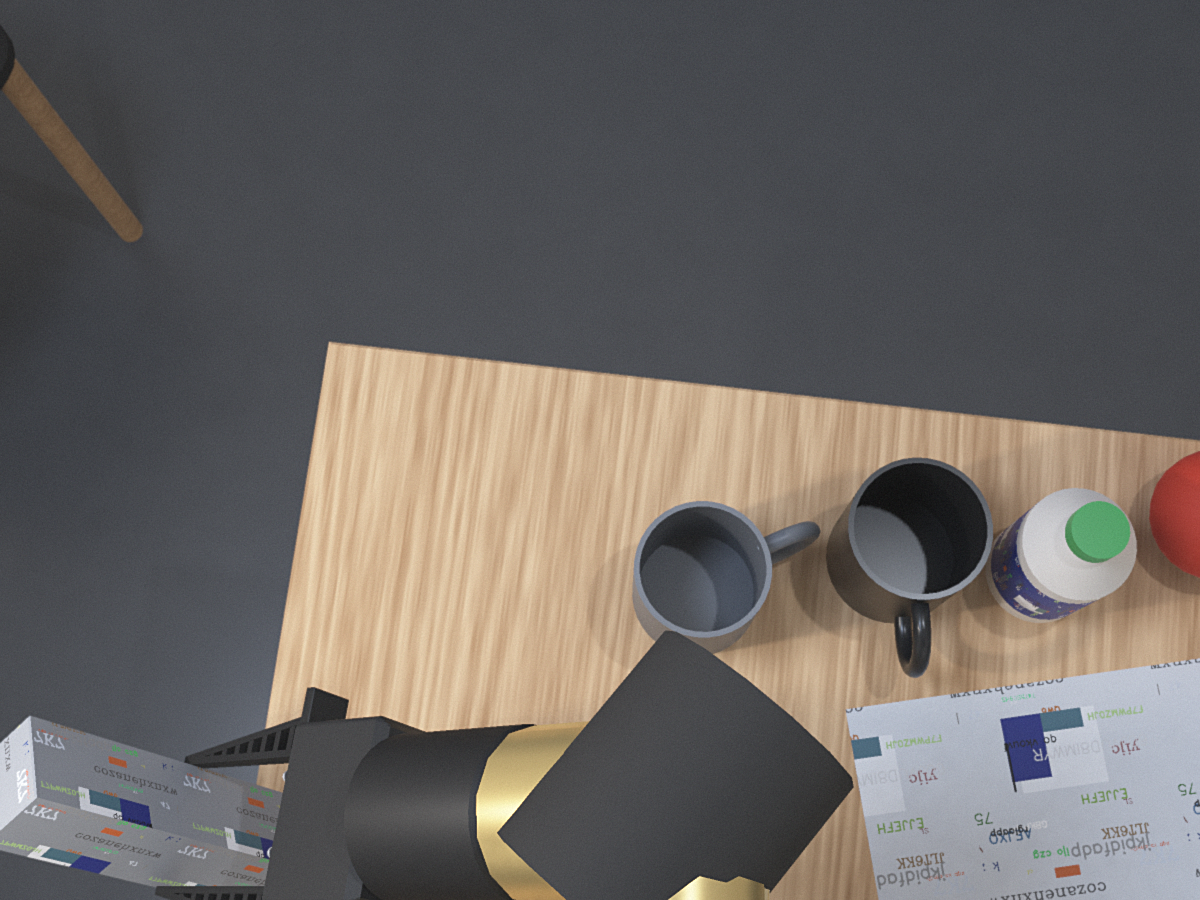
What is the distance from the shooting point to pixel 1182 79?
1989mm

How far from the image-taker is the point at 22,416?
74.97 inches

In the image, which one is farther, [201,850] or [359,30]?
[359,30]

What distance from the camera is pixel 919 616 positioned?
35.10 inches

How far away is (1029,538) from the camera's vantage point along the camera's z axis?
0.89 meters

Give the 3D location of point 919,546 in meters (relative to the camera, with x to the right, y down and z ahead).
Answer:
(0.188, 0.057, 0.981)

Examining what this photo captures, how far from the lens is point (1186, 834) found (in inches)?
37.22

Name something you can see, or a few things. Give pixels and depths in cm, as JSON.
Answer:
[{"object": "mug", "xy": [909, 549], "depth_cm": 98.1}]

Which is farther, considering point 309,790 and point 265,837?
point 265,837

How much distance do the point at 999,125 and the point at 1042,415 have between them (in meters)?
0.36

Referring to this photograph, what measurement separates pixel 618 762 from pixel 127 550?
54.52 inches

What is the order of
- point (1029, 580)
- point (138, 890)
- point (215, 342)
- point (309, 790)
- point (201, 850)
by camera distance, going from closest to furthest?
point (309, 790) → point (201, 850) → point (1029, 580) → point (138, 890) → point (215, 342)

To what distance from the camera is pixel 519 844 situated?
1.945ft

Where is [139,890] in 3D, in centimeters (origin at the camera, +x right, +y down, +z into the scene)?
(-49.1, 47.0, 178.1)

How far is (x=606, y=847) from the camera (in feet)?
1.89

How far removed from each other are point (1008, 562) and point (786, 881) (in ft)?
0.72

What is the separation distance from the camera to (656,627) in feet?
3.01

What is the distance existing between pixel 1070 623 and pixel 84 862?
1.831 ft
